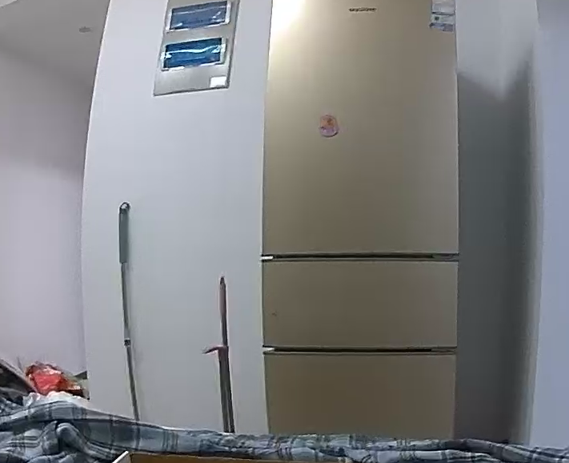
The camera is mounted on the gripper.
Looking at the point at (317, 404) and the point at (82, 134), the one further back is the point at (82, 134).
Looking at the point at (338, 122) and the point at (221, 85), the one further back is the point at (221, 85).
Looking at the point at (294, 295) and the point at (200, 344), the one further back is the point at (200, 344).
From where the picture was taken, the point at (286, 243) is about 131 cm away.
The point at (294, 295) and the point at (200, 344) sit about 71 cm from each other.
